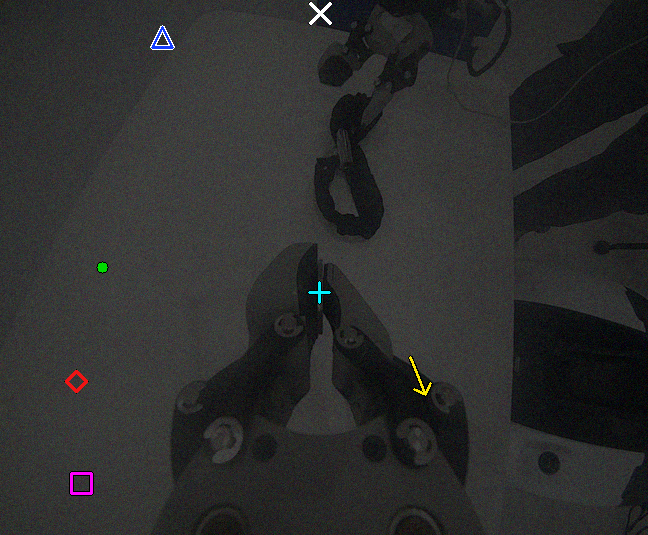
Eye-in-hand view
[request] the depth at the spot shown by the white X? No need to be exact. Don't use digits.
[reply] sixty-one centimetres
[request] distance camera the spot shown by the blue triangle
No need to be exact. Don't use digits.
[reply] one hundred twenty-eight centimetres
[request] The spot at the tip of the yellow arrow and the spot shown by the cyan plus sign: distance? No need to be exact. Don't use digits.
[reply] six centimetres
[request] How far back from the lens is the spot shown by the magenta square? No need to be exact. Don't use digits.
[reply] twenty-four centimetres
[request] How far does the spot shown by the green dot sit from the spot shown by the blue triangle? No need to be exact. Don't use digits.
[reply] one hundred sixty-seven centimetres
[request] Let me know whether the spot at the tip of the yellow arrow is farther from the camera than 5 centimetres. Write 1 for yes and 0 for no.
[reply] 1
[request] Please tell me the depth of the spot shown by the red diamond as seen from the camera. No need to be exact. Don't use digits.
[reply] twenty-seven centimetres
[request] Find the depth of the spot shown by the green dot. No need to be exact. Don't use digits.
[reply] thirty-one centimetres
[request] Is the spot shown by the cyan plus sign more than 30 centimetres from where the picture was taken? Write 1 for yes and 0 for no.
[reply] 0
